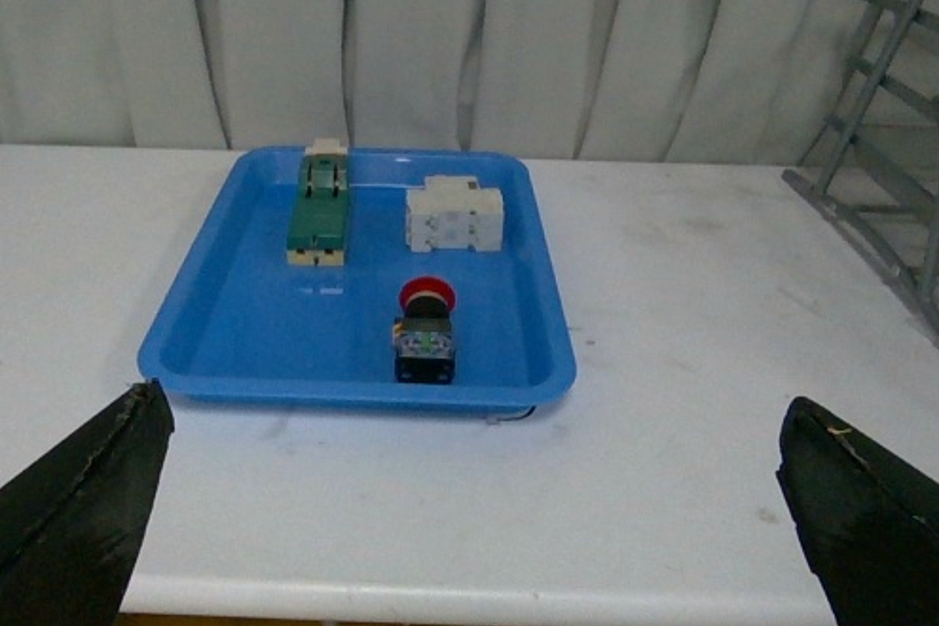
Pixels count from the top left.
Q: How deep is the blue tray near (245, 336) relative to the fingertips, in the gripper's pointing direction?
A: Approx. 335 mm.
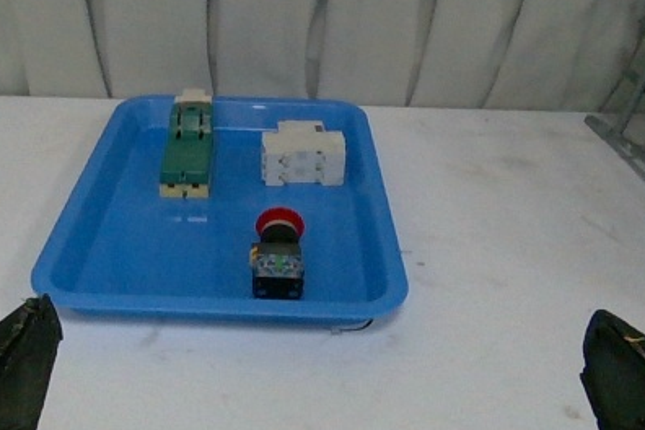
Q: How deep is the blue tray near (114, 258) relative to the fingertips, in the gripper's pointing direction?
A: Approx. 335 mm.
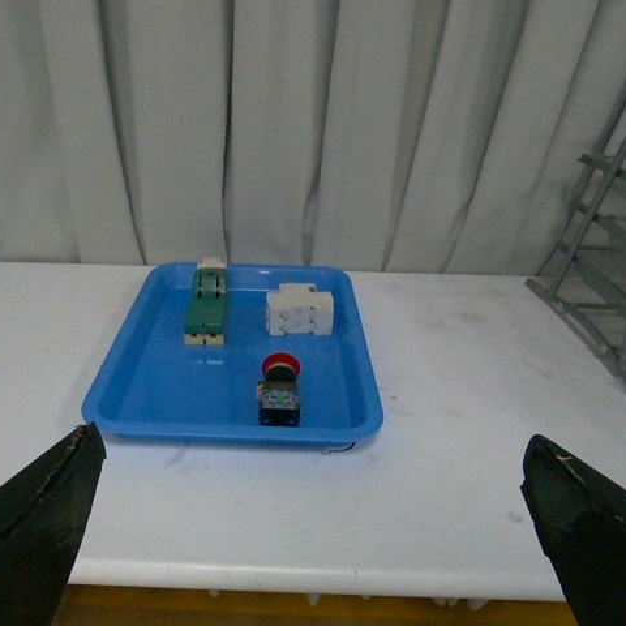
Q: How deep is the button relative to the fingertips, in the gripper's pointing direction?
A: Approx. 308 mm.
